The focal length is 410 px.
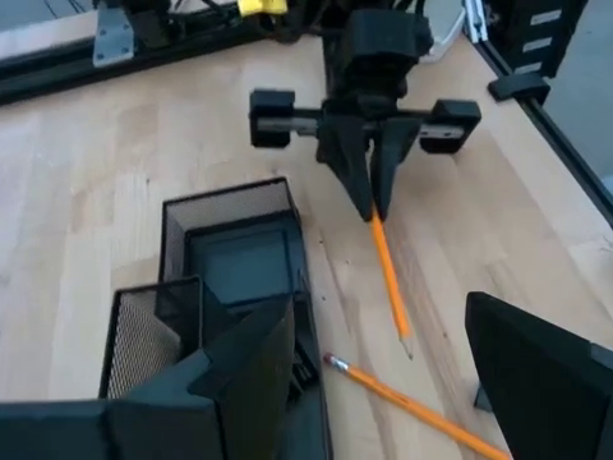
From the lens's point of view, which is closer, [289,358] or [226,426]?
[226,426]

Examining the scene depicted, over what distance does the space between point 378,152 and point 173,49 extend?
0.346 m

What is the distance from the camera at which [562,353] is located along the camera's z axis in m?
0.067

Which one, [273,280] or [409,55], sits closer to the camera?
[409,55]

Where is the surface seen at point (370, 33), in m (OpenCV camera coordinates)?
(0.042, -0.127, 0.266)

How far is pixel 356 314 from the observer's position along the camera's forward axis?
317 millimetres

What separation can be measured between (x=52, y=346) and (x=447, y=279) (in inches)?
12.67

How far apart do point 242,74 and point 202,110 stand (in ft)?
0.224

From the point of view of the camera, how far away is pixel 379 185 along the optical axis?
29.9 centimetres

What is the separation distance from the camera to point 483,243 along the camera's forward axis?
330 millimetres

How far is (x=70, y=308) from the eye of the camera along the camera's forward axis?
1.195 ft

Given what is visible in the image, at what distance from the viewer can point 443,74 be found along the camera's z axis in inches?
17.53

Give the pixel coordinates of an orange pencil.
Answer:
(388, 277)

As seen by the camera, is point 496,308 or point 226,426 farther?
point 496,308

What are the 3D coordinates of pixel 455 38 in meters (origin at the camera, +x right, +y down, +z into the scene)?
(0.172, -0.220, 0.464)

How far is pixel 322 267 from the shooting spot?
0.344 meters

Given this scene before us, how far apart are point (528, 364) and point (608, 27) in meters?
2.196

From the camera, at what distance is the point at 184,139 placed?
0.455m
